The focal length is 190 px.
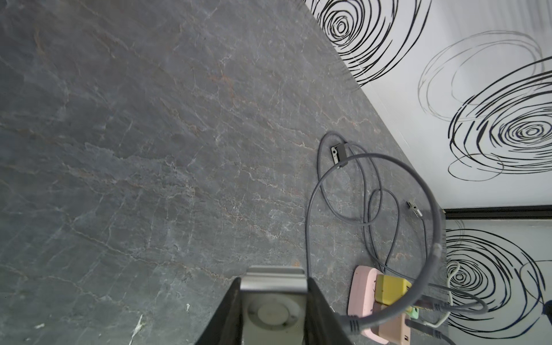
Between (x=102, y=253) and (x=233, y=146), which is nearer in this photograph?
(x=102, y=253)

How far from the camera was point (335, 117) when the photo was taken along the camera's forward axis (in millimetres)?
394

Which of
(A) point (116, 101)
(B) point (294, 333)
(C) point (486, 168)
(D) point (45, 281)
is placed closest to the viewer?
(B) point (294, 333)

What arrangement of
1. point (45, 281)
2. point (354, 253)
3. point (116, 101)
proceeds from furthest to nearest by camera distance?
point (354, 253) > point (116, 101) > point (45, 281)

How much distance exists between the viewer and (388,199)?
1.555ft

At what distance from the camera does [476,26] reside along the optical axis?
0.367 m

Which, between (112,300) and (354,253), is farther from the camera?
(354,253)

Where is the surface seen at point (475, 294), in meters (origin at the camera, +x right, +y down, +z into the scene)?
(0.632, 0.350, 0.601)

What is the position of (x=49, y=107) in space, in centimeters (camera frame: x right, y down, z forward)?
(-18.0, -5.0, 15.4)

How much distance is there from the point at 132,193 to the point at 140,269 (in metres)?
0.064

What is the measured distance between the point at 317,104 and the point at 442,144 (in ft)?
1.496

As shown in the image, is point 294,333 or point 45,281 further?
point 45,281

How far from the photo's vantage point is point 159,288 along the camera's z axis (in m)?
0.176

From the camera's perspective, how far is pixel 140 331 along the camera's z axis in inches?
6.41

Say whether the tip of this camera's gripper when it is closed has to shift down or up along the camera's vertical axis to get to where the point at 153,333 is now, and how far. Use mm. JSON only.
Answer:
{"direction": "down", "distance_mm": 79}

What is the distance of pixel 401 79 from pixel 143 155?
57.0 cm

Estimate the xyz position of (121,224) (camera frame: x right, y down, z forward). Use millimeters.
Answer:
(-133, 40, 168)

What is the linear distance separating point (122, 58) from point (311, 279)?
247 mm

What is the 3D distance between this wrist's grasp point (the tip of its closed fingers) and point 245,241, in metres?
0.145

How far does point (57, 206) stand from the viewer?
0.148 m

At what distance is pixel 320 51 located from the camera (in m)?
0.404

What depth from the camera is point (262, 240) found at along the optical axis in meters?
0.247

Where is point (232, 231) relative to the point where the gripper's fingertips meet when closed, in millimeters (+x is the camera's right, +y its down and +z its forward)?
(-49, 12, 131)

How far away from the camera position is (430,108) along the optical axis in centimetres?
50.3

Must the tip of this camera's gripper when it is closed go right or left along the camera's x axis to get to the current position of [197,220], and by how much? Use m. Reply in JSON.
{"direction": "left", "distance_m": 0.081}

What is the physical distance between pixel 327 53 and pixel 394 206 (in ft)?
1.244

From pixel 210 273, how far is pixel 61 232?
0.407 ft
